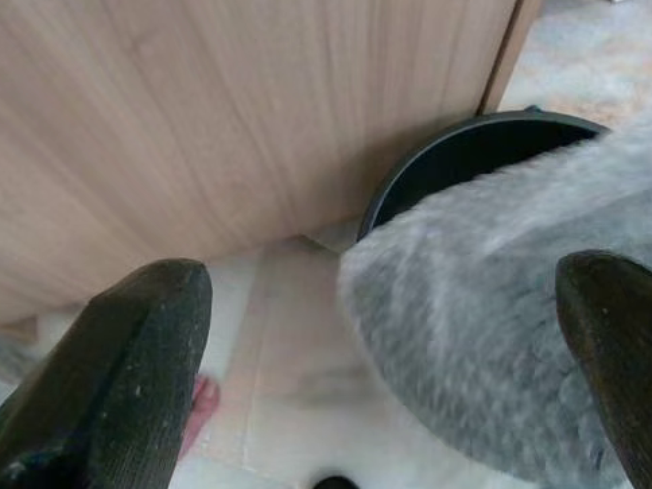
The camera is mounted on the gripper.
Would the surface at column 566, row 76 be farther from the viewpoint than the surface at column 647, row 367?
Yes

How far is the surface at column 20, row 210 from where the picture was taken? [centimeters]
40.4 cm

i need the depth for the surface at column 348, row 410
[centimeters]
62.7 cm

